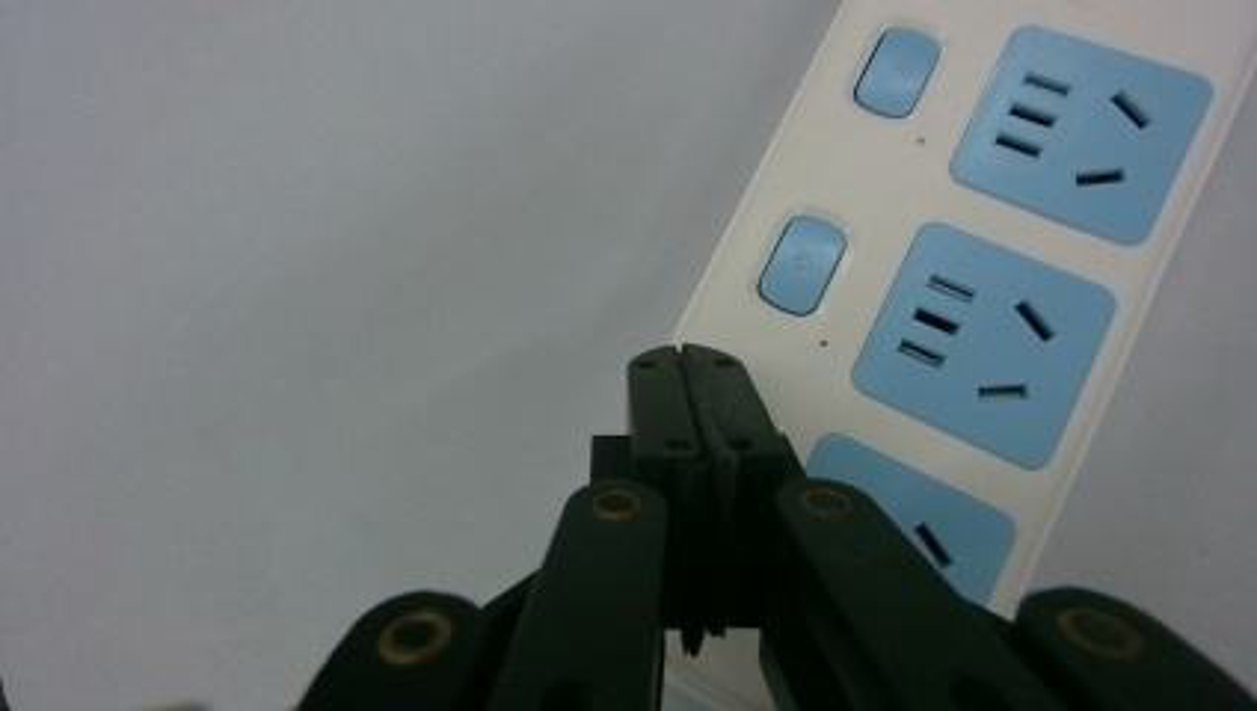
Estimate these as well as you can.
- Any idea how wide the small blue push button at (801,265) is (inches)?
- Close to 0.4 in.
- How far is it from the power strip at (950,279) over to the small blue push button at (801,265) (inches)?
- Looks like 1.0 in.
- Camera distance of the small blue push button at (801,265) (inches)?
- That's 4.7 in.
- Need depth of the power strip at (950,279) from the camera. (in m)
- About 0.114 m.
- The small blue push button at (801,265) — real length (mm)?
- I'd say 19 mm.
